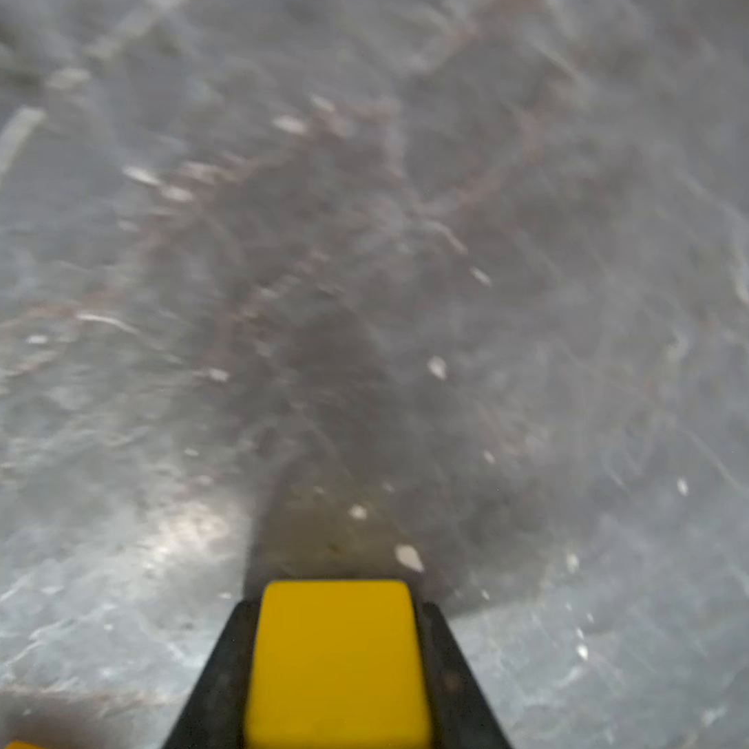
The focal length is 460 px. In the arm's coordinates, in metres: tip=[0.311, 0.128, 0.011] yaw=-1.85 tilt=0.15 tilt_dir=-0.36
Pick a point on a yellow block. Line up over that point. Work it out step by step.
Yellow block: at (338, 699)
Where the gripper would land: (352, 612)
Gap right in the image ≈ -0.002 m
Gap up in the image ≈ 0.008 m, after correcting for the viewing angle (in raw pixels, the point is below the landing spot)
Image right, in the arm's axes = (cos(yaw), sin(yaw)) = (cos(-1.85), sin(-1.85)) = (-0.276, -0.961)
Image up, in the arm's axes = (-sin(yaw), cos(yaw)) = (0.961, -0.276)
Move = gap right · image right + gap up · image up = -0.002 · (-0.276, -0.961) + 0.008 · (0.961, -0.276) = (0.008, 0.000) m
New position = tip + move = (0.311, 0.128) + (0.008, 0.000) = (0.319, 0.128) m
Distance to move = √(0.008² + 0.000²) = 0.008 m
Lined up to begin with (within 0.02 m)? 0.008 < 0.02, so yes
